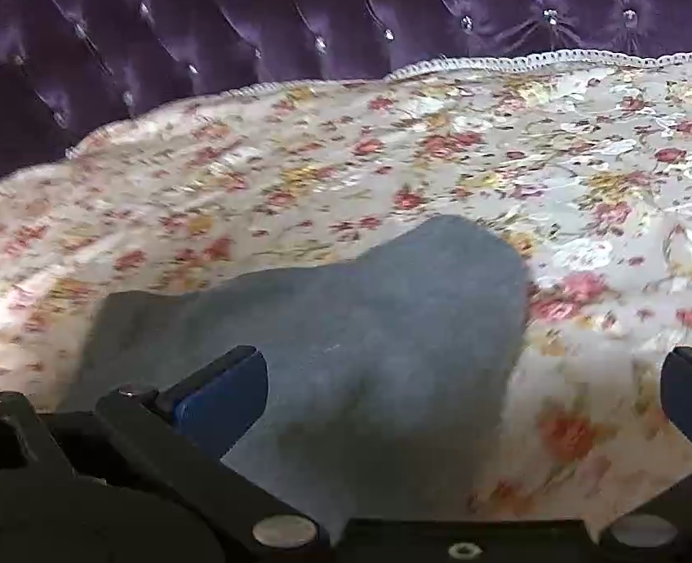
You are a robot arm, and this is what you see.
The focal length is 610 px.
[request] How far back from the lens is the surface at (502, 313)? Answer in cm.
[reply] 27.0 cm
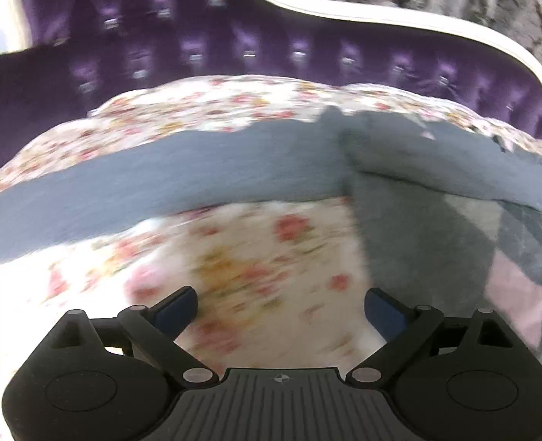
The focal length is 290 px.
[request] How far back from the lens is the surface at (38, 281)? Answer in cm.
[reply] 15.0 cm
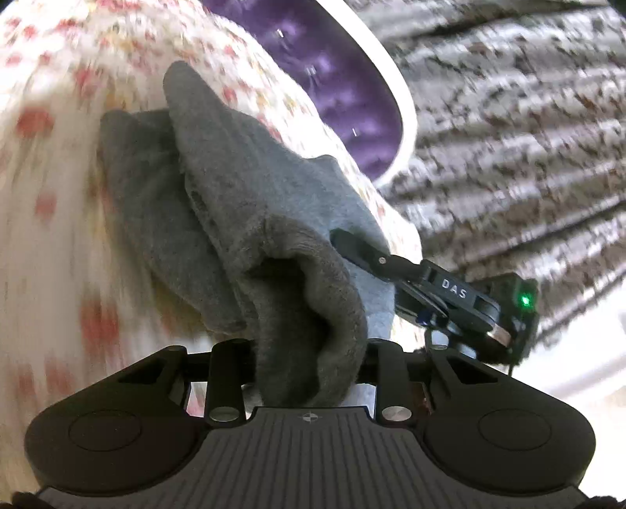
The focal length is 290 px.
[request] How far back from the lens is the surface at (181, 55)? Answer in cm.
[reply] 20.2 cm
